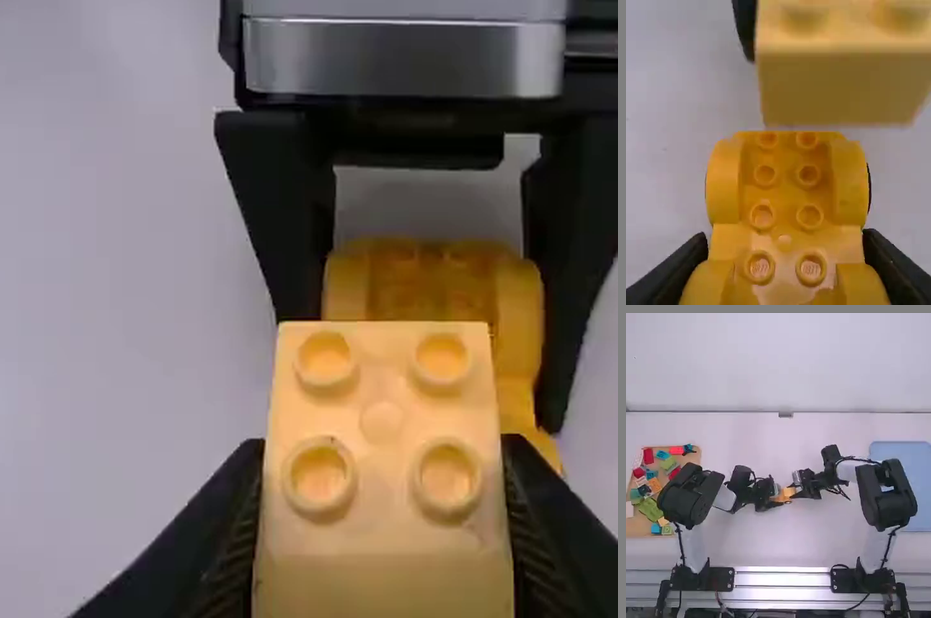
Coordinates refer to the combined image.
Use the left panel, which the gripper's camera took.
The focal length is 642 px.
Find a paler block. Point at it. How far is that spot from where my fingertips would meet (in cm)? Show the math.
Where the fingertips would meet: at (389, 473), depth ≈ 9.5 cm
Paler block: at (385, 560), depth ≈ 7.8 cm
Ahead = object depth - fingertip depth = 7.8 - 9.5 = -1.7 cm
Right of the fingertips ≈ -0.1 cm
Down from the fingertips ≈ 0.4 cm
Total distance = √(ahead² + right² + down²) = √((-1.7)² + (-0.1)² + 0.4²) = 1.7 cm
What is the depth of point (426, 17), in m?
0.114
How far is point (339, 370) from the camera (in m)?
0.094
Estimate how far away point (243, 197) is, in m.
0.141
